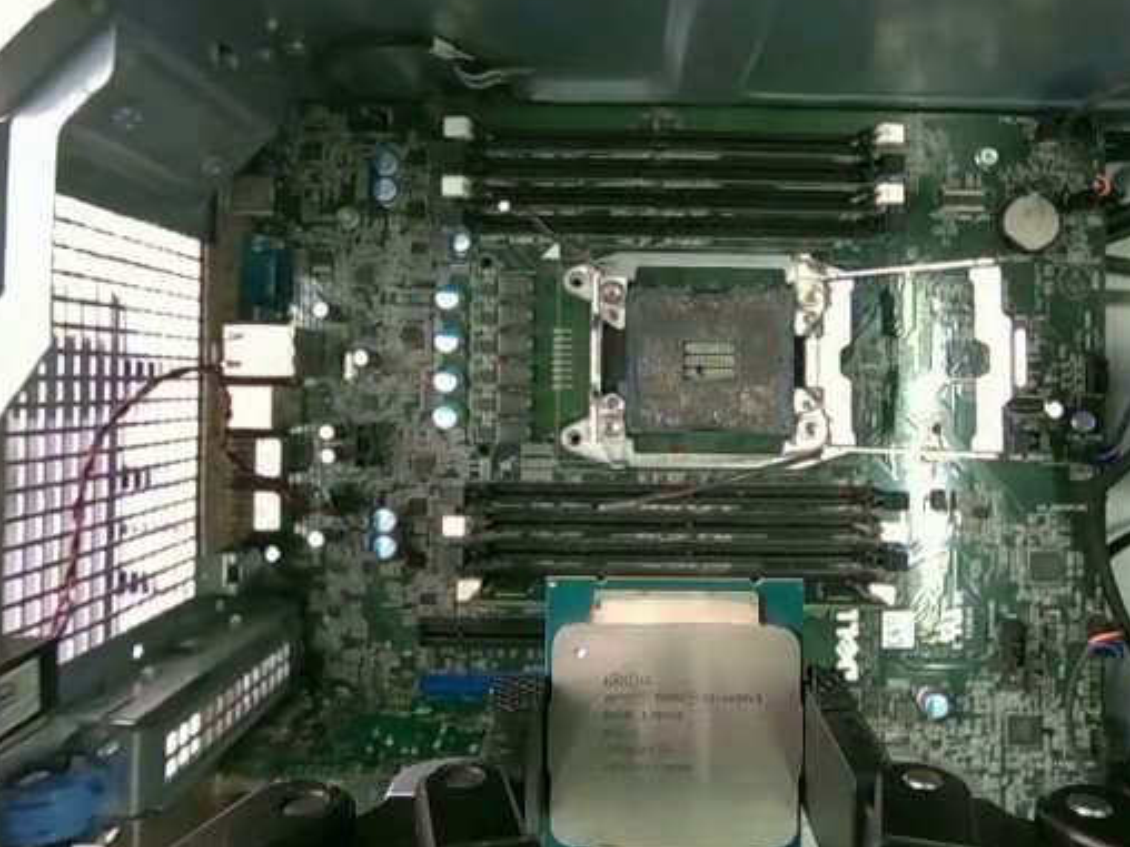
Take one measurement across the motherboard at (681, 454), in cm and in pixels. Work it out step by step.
True size ≈ 29.9 cm
Edges: (235, 443), (1096, 465)
Apparent size = √((1096 − 235)² + (465 − 443)²) = 861 px
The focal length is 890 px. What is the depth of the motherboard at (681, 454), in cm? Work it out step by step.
Depth = focal length × true size / apparent size = 890 × 29.9 / 861 = 30.9 cm
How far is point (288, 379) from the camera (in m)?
0.29
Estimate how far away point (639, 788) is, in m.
0.15
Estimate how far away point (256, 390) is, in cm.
28.4
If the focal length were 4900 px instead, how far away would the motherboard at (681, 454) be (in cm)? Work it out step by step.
Depth = focal length × true size / apparent size = 4900 × 29.9 / 861 = 170.2 cm
